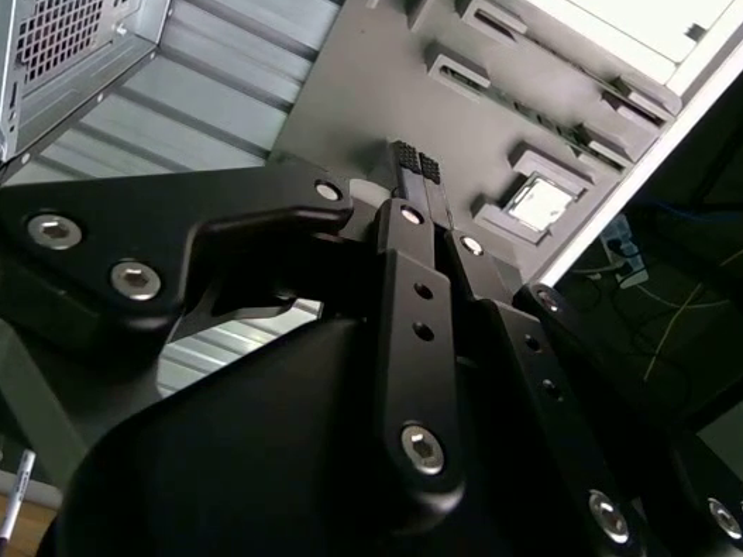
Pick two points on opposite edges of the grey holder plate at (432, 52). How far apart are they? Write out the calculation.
Physical size ≈ 21.9 cm
Edge pixels: (328, 37), (619, 180)
Size in pixels = sqrt((619 - 328)^2 + (180 - 37)^2) = 324 px
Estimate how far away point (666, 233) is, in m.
1.382
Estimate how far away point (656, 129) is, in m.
0.340
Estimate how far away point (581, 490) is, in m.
0.069
